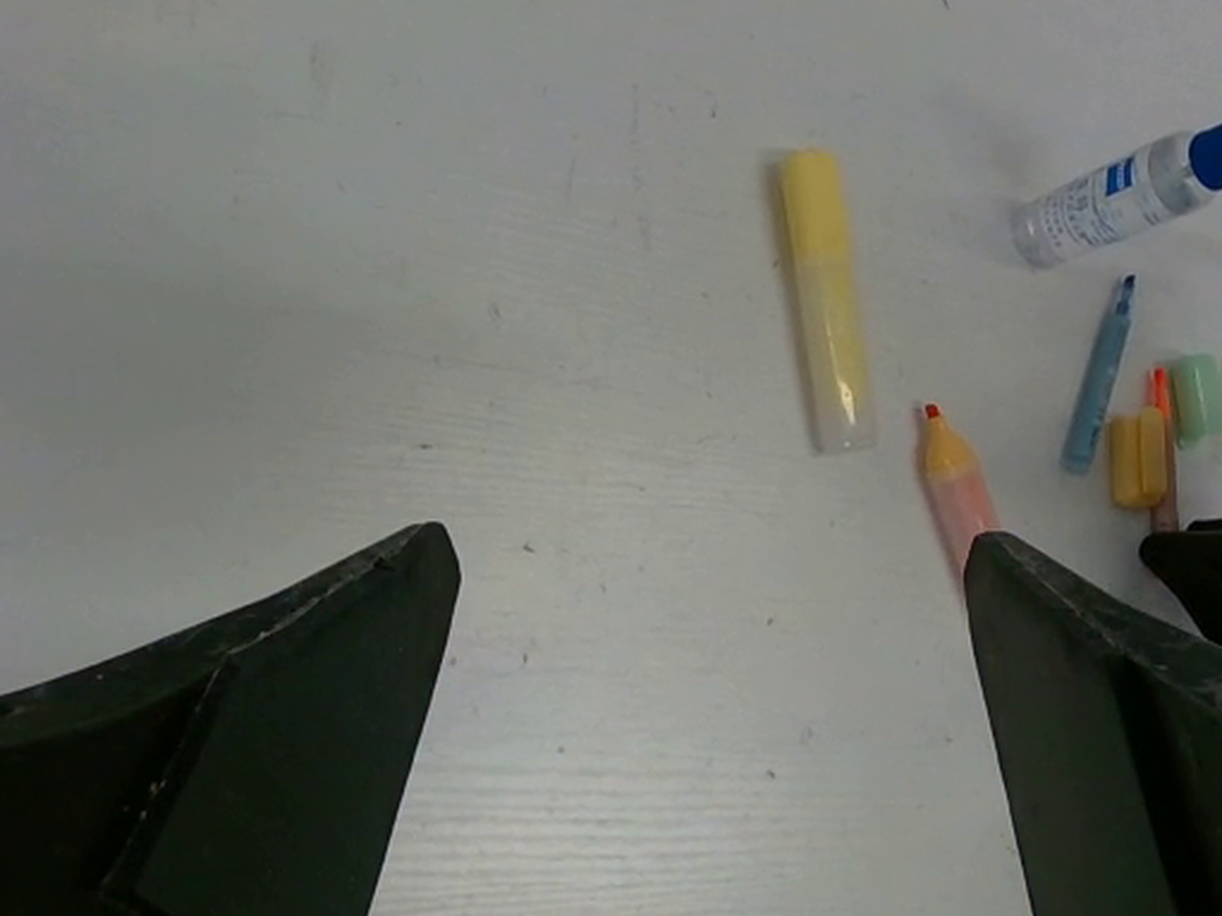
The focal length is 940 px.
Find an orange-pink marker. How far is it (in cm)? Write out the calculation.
Location: (952, 469)
Opposite edges: (927, 495), (982, 476)
Span in the image = √((982 − 927)² + (495 − 476)²) = 58 px
Real span ≈ 2.4 cm
Depth = focal length × real span ÷ span in the image = 940 × 2.4 ÷ 58 = 38.9 cm
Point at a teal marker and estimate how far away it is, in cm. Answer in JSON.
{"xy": [1079, 448], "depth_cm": 42.1}
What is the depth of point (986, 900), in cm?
37.8
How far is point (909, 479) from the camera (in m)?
0.39
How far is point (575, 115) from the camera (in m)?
0.34
